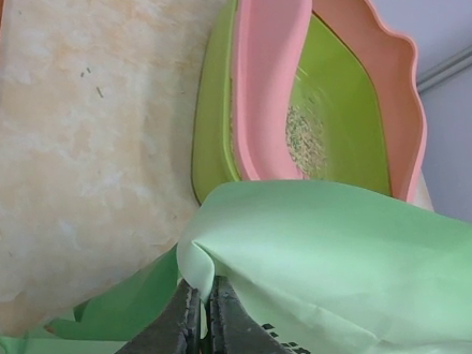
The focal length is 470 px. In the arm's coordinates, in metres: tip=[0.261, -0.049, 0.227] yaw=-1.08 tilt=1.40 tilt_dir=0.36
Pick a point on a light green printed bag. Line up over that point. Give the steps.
Light green printed bag: pixel (344, 260)
Where the gripper would land: (206, 287)
Offset right in the image ≈ 0.024 m
Offset up in the image ≈ 0.003 m
Image right, in the arm's axes = (cos(yaw), sin(yaw)) = (cos(-1.08), sin(-1.08)) = (0.471, -0.882)
Image up, in the arm's axes = (-sin(yaw), cos(yaw)) = (0.882, 0.471)
Move = offset right · image right + offset up · image up = 0.024 · (0.471, -0.882) + 0.003 · (0.882, 0.471) = (0.014, -0.020) m
Goal = tip + move = (0.261, -0.049) + (0.014, -0.020) = (0.275, -0.069) m
Distance to move = √(0.014² + (-0.020)²) = 0.024 m
Lined up already (within 0.02 m)? 0.024 ≥ 0.02, so no
